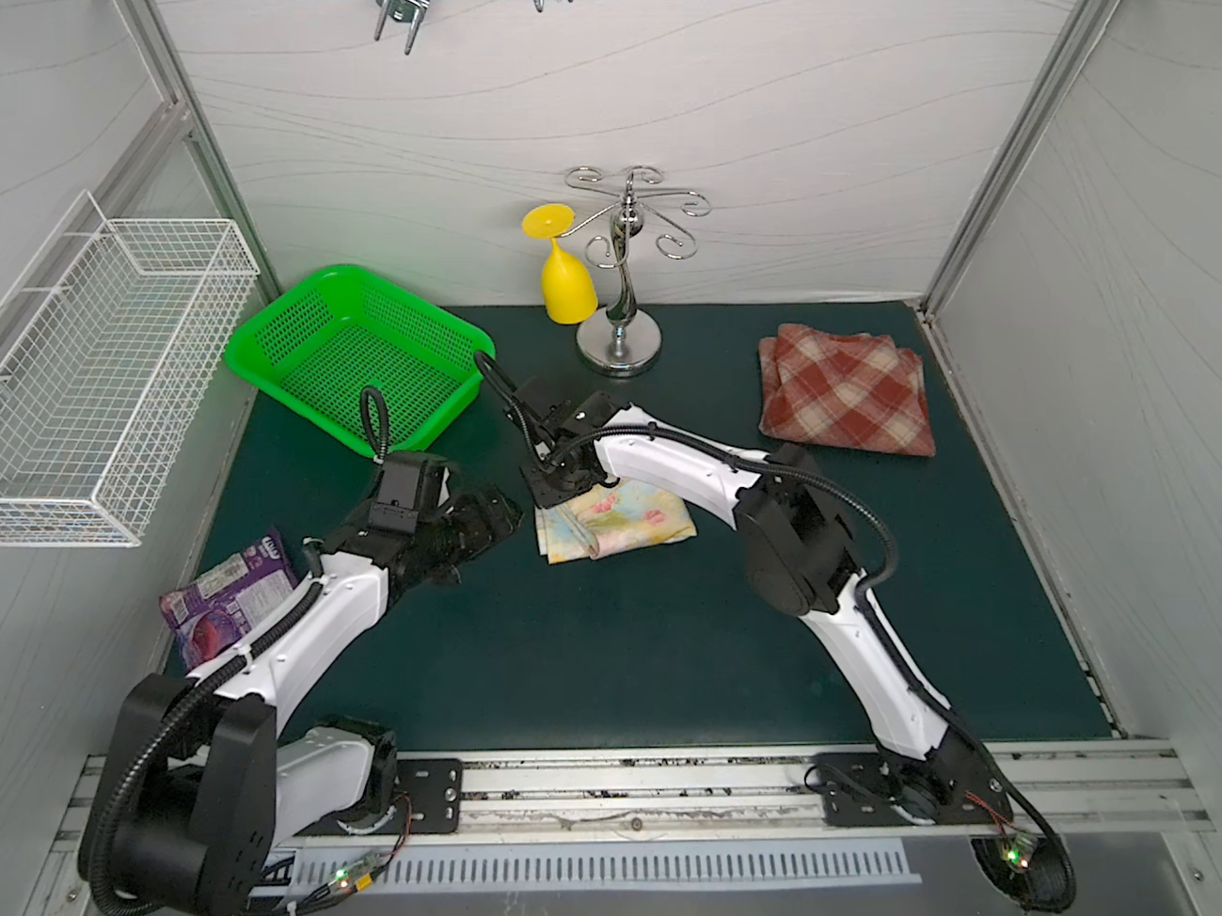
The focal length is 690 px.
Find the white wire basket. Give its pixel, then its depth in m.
(123, 331), 0.769 m
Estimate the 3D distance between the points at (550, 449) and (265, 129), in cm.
65.3
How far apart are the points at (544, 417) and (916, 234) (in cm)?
77.7
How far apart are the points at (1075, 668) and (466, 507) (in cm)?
77.7
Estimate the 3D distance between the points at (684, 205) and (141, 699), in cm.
81.6
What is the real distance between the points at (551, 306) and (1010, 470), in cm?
76.5
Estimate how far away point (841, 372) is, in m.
1.112
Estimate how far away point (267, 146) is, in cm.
101.3
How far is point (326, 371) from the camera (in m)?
1.137
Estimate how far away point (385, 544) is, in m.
0.632
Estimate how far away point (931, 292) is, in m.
1.253
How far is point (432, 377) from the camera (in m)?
1.135
